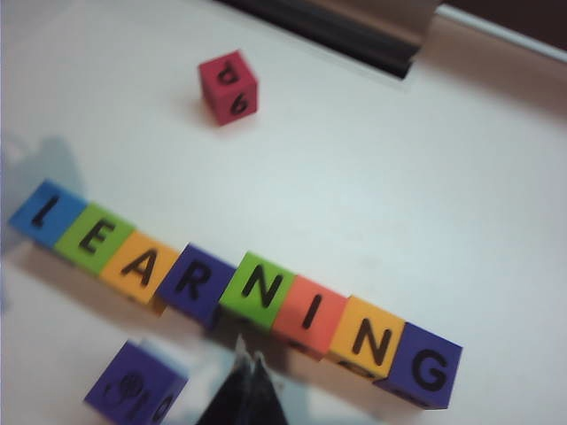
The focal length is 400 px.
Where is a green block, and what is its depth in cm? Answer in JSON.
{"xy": [97, 234], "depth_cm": 36.4}
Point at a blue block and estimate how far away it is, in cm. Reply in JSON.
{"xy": [44, 217], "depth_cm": 36.9}
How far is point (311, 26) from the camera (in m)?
0.566
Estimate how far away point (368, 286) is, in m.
0.415
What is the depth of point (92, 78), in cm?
50.4
